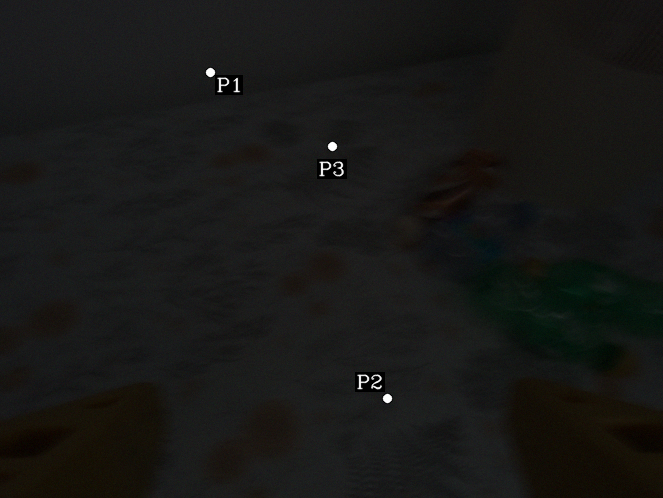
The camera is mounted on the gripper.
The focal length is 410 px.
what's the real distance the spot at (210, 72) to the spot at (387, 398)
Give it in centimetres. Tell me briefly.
Close to 52.5 cm.
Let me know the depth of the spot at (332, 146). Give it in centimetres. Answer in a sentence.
The camera is 56.4 cm from the spot at (332, 146).
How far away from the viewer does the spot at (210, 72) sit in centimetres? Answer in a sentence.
The depth is 61.3 cm.
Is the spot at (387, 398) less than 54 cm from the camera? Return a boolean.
true
